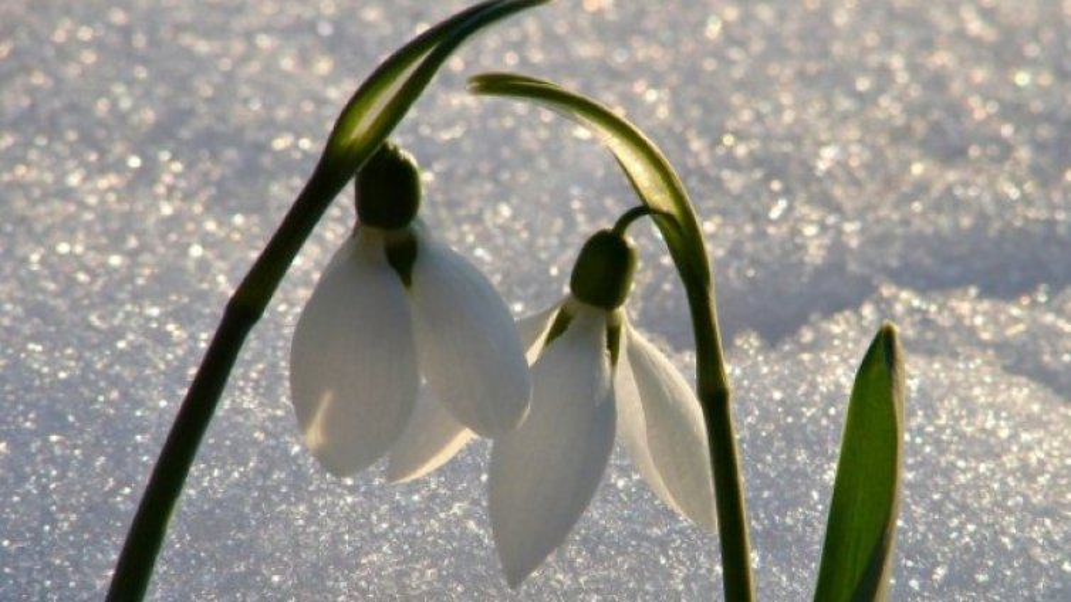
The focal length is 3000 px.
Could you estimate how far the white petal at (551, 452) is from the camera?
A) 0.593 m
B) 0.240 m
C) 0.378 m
B) 0.240 m
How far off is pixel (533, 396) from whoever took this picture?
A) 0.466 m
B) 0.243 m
B) 0.243 m
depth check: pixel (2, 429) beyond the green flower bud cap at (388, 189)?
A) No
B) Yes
B) Yes
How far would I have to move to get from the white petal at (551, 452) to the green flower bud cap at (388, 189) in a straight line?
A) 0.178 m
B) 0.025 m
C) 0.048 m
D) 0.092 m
B) 0.025 m
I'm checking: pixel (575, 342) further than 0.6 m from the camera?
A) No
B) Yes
A) No
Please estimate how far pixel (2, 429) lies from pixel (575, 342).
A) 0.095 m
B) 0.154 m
A) 0.095 m
